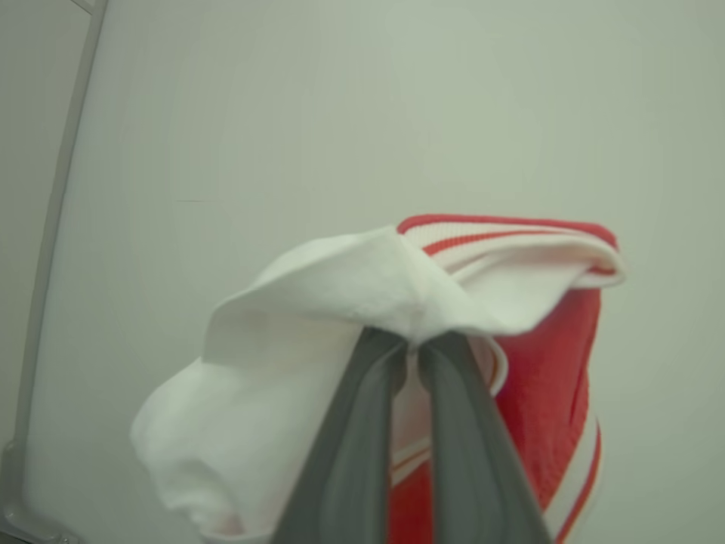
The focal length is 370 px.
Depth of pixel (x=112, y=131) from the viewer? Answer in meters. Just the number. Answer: 0.918
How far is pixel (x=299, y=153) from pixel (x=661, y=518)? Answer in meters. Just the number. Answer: 0.977
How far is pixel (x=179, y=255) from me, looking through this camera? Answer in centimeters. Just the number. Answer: 86.0
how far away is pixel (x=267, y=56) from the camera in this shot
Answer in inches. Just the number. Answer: 32.9
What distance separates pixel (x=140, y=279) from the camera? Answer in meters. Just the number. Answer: 0.881
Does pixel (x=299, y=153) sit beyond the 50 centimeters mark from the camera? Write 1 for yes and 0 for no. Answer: 1
